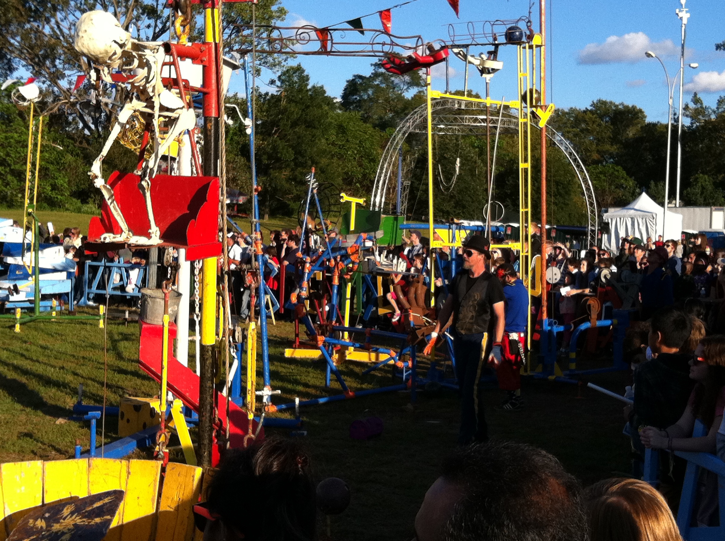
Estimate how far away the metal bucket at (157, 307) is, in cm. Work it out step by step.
Opposite edges: (140, 303), (179, 303)
Physical size ≈ 26.8 cm
Apparent size = 179 − 140 = 39 px
Focal length ≈ 760 px
Distance = focal length × physical size ÷ apparent size = 760 × 26.8 ÷ 39 = 522.3 cm
